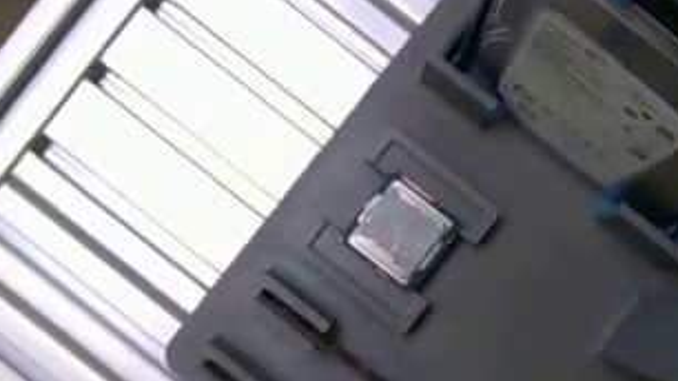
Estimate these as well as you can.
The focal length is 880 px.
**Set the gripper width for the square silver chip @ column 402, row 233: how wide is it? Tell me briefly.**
The real width of the square silver chip @ column 402, row 233 is roughly 3.5cm.

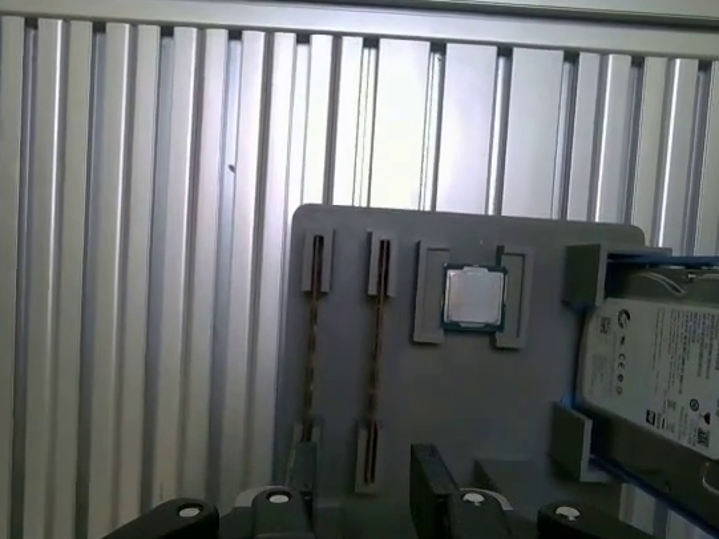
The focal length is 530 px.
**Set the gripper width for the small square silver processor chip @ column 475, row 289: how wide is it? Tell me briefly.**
The real width of the small square silver processor chip @ column 475, row 289 is roughly 3.3cm.

